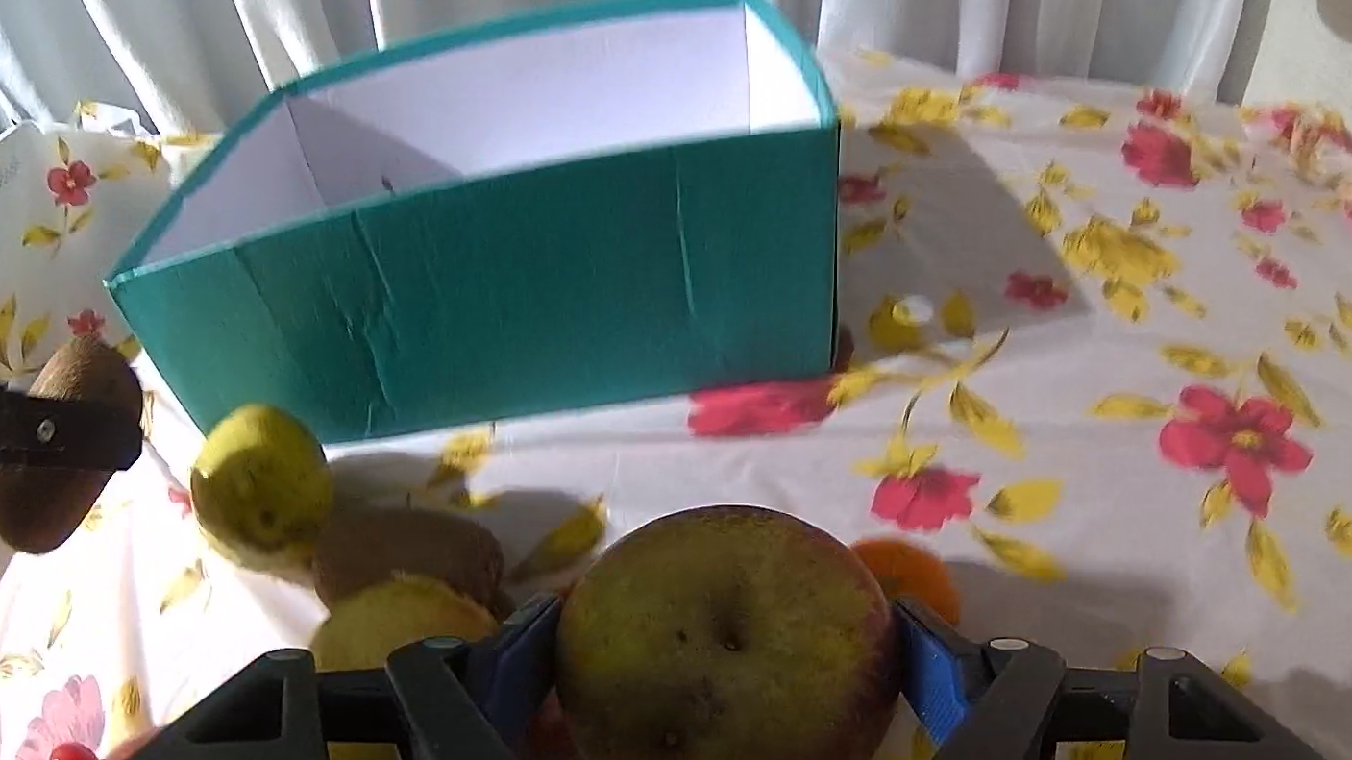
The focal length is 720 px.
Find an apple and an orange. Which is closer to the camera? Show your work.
Apple: pixel (726, 647), depth ≈ 11.1 cm
Orange: pixel (903, 569), depth ≈ 18.5 cm
Compare the depths: 11.1 < 18.5
Answer: apple
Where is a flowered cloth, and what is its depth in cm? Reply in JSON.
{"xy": [1159, 374], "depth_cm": 27.6}
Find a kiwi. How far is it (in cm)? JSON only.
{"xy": [364, 543], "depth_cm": 20.3}
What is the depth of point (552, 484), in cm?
25.7
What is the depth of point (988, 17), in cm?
46.6
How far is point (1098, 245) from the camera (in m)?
0.34
